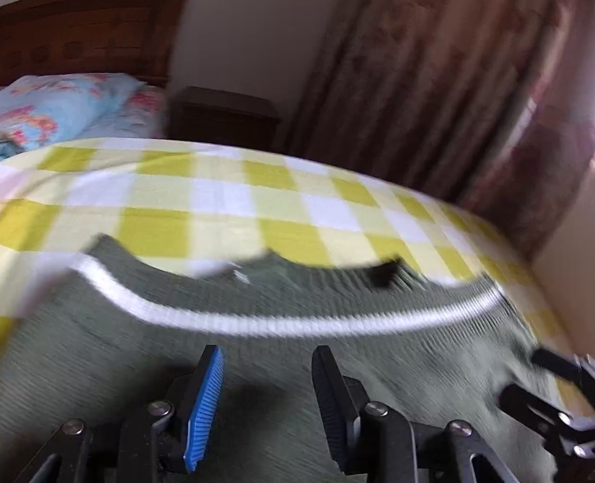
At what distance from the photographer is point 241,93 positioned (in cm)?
148.2

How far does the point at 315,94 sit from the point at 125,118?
91.6 centimetres

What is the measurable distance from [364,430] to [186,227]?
0.621ft

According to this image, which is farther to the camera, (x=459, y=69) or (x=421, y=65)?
(x=421, y=65)

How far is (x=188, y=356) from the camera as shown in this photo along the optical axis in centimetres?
12.1

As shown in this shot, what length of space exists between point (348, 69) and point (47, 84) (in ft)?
3.784

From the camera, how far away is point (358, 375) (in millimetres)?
144

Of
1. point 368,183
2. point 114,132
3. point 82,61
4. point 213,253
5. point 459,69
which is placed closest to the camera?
point 213,253

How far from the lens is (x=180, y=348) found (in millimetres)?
122

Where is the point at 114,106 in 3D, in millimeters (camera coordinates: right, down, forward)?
(-633, -509, 830)

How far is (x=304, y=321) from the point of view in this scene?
0.162 metres

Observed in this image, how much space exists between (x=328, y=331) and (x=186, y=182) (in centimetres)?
18.8

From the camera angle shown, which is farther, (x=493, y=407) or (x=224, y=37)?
(x=224, y=37)

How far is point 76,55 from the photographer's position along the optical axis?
93.0cm

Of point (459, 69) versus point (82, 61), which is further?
point (82, 61)

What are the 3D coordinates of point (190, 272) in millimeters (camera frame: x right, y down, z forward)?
(-70, 19, 182)

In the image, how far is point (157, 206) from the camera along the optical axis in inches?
8.67

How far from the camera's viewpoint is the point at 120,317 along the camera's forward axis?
0.115m

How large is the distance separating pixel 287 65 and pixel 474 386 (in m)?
1.667

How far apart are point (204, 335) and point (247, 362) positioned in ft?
0.081

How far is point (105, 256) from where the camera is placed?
0.389 feet

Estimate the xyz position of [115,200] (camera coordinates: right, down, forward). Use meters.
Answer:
(-0.147, -0.037, 0.208)

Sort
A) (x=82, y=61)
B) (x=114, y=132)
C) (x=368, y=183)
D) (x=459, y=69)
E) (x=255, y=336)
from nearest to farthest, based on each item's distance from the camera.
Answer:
(x=255, y=336), (x=368, y=183), (x=459, y=69), (x=114, y=132), (x=82, y=61)
